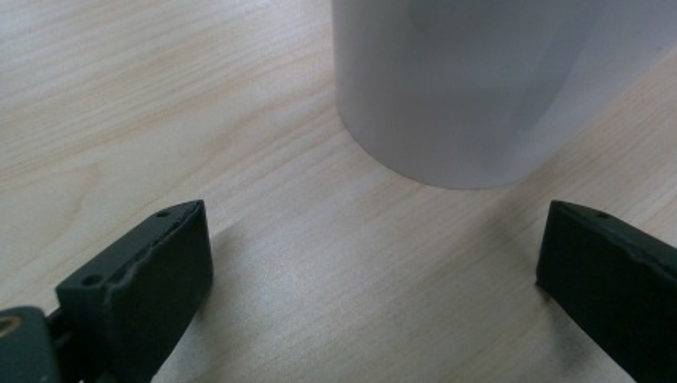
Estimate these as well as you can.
Question: What is the distance between the camera and the cup at pixel 479,78 in centimetres? Use a full sentence.
Answer: In camera coordinates, the cup at pixel 479,78 has a depth of 6.9 centimeters.

Question: What's the camera depth reading for the spot at 494,184 in centimetres? Tell me briefly.
Answer: The spot at 494,184 is at a depth of 10.8 centimeters.

Question: please estimate depth for the spot at 460,55
Measure in centimetres. Use a full sentence.
Answer: The z-distance from the camera to the spot at 460,55 is 6.5 centimeters.

Question: Range to the spot at 420,257 in centimetres? Use a full sentence.
Answer: In camera coordinates, the spot at 420,257 has a depth of 10.1 centimeters.

Question: In terms of distance to the camera, which is greater: the spot at 128,249 or the spot at 444,345? Use a full sentence.
Answer: Of the spot at 128,249 and the spot at 444,345, the one farther from the camera is the spot at 444,345.

